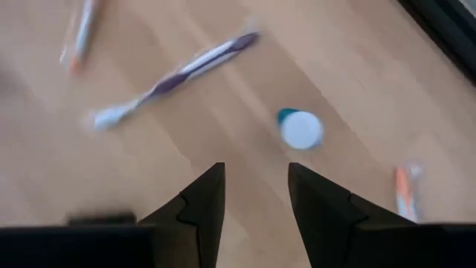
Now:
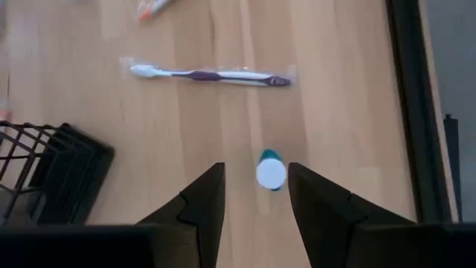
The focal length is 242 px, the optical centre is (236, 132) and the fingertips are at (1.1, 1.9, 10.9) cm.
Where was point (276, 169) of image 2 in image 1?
[305, 121]
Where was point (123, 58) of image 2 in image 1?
[83, 118]
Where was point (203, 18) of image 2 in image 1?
[135, 26]
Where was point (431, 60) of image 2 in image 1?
out of view
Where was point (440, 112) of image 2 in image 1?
out of view
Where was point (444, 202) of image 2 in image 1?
out of view
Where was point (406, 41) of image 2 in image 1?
out of view
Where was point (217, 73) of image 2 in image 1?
[180, 72]
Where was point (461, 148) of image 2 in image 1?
out of view
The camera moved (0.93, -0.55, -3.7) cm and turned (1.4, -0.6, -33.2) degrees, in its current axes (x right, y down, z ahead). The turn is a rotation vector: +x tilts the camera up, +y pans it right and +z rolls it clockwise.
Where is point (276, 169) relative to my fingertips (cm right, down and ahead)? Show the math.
Match in image 1: (305, 121)
Lens distortion: small
Without the rotation = (305, 121) rotated by (-1.4, 0.6, 33.2) degrees = (301, 167)
Shift in x = 301 - 276 = 25 px
Pixels from centre = 301 - 236 = 65 px
Depth = (focal length * move right - pixels from centre * move ahead) / shift = (242 * 0.93 - 65 * (-3.7)) / 25 = (225.06 - (-240.5)) / 25 = 465.56 / 25 = 18.6 cm
Right of the camera = (x - centre x) * depth / focal length = (276 - 236) * 18.6 / 242 = 3.1 cm
Down from the camera = (y - centre y) * depth / focal length = (169 - 132) * 18.6 / 242 = 2.8 cm
Offset = (right, down, depth) - fingertips = (3.1, 2.8, 18.6) - (1.1, 1.9, 10.9) = (2.0, 0.9, 7.7) cm
Would closing now pinch that exact spot? no
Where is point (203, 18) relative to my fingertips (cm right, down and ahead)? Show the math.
Match in image 1: (135, 26)
Lens distortion: small
Without the rotation = (135, 26) rotated by (-1.4, 0.6, 33.2) degrees = (211, -4)
Shift in y = -4 - 18 = -22 px
Pixels from centre = -4 - 132 = -136 px
Depth = (focal length * move down - pixels from centre * move ahead) / shift = (242 * (-0.55) - (-136) * (-3.7)) / (-22) = (-133.1 - 503.2) / (-22) = -636.3 / (-22) = 28.9 cm
Right of the camera = (x - centre x) * depth / focal length = (203 - 236) * 28.9 / 242 = -3.9 cm
Down from the camera = (y - centre y) * depth / focal length = (18 - 132) * 28.9 / 242 = -13.6 cm
Offset = (right, down, depth) - fingertips = (-3.9, -13.6, 28.9) - (1.1, 1.9, 10.9) = (-5.0, -15.5, 18.0) cm
Would closing now pinch that exact spot? no
